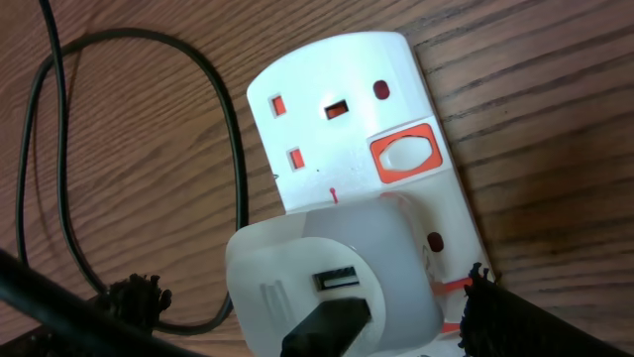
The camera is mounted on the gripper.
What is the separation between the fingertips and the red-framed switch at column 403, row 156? About 5.4 centimeters straight-line.
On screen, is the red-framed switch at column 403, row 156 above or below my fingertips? The red-framed switch at column 403, row 156 appears above the fingertips in the camera image.
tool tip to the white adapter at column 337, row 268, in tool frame The fingertips need to go 0.6 centimeters right, 1.3 centimeters up and 0.3 centimeters back.
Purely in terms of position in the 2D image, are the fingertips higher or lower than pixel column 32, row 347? The fingertips are higher in the 2D image.
